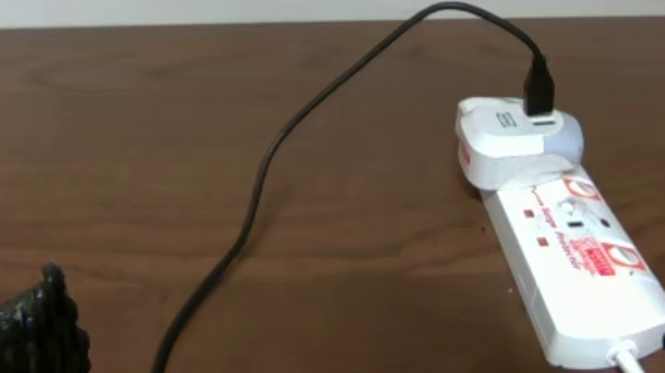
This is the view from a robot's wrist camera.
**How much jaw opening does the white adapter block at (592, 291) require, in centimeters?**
I'd estimate 6.1cm.

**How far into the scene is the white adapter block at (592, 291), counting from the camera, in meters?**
Maybe 0.275m.

